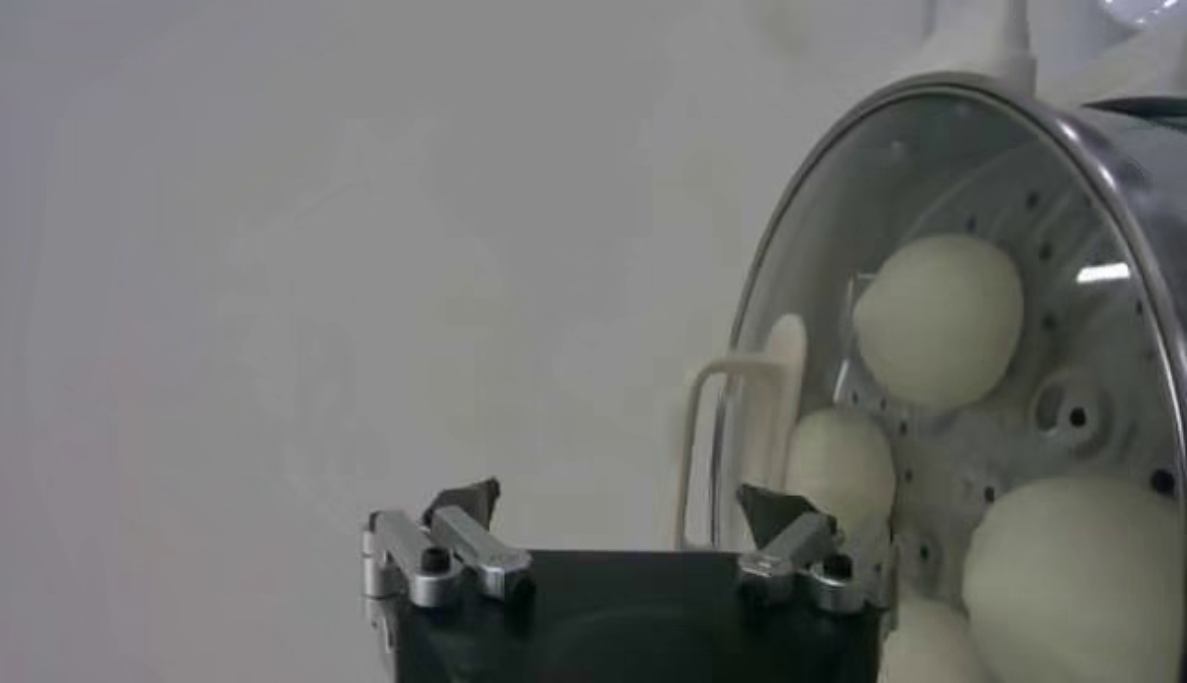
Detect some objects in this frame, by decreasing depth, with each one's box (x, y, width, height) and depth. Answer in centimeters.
1. metal steamer pot: [707, 74, 480, 538]; 33.4 cm
2. white steamed bun: [785, 408, 111, 123]; 30.7 cm

